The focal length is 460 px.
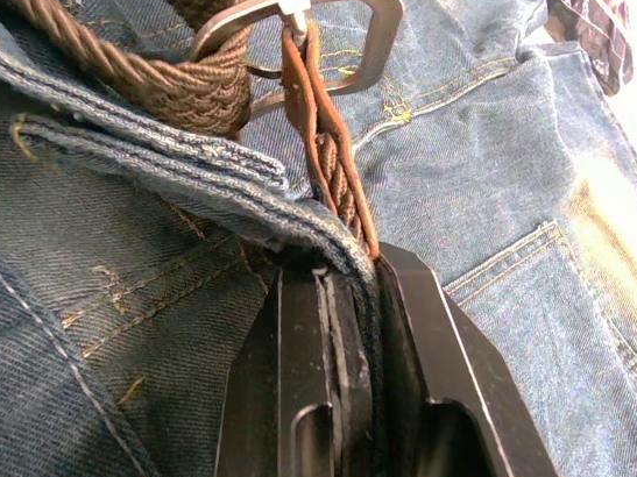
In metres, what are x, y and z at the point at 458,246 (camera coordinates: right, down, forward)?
(0.060, 0.003, 0.198)

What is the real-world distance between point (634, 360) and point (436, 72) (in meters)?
0.18

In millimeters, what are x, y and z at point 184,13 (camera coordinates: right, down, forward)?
(-33, -55, 111)

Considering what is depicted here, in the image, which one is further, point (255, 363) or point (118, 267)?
point (118, 267)

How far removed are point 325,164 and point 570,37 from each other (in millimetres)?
417

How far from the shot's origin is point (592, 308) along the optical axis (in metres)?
0.23

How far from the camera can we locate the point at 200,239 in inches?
4.47

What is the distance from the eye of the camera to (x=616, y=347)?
9.25 inches

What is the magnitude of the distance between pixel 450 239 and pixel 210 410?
0.13m

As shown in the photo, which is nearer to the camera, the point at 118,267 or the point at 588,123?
the point at 118,267

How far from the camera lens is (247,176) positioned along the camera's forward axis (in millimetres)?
76

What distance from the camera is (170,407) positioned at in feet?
0.30

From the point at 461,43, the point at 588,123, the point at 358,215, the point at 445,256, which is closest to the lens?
the point at 358,215

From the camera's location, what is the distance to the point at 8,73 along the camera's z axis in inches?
2.64

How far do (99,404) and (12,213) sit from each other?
0.04 m

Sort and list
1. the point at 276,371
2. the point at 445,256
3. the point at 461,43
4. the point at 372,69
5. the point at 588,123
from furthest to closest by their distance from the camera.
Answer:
the point at 588,123, the point at 461,43, the point at 445,256, the point at 372,69, the point at 276,371

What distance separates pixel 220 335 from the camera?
10.5 cm

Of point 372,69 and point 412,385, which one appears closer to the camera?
point 412,385

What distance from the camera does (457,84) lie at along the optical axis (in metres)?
0.25

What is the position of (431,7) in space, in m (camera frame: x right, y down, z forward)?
(0.065, -0.134, 0.268)

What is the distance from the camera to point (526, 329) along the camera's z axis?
201mm

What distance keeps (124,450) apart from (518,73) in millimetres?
268
